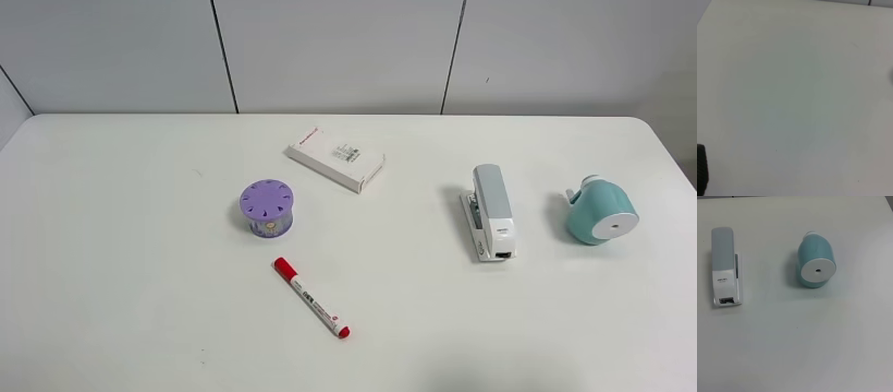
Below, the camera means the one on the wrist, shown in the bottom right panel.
[request] Of the two, point (x=810, y=290) and the pencil sharpener at (x=816, y=265), which one is farther back?
[reply] Point (x=810, y=290).
[request] Point (x=841, y=248) vs the stapler at (x=724, y=272): is the first one farther from the camera?
[reply] Yes.
[request] Is point (x=746, y=235) farther from the camera than point (x=768, y=339)?
[reply] Yes.
[request] Does the camera see point (x=885, y=288) from a shorter distance than point (x=857, y=238)?
[reply] Yes.
[request] Are the camera and point (x=762, y=267) separated by more than 1.1 m?
[reply] No.
[request] Tell me how far it is between the stapler at (x=724, y=272) and the pencil sharpener at (x=816, y=265). Use m.
[reply] 0.151 m.
